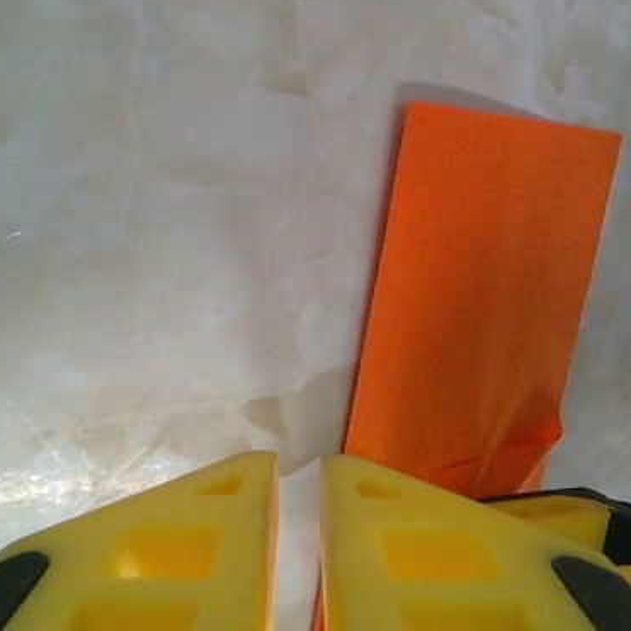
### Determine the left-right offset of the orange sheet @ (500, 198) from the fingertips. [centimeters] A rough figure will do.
right: 5

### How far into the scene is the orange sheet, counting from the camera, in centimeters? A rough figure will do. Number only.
18

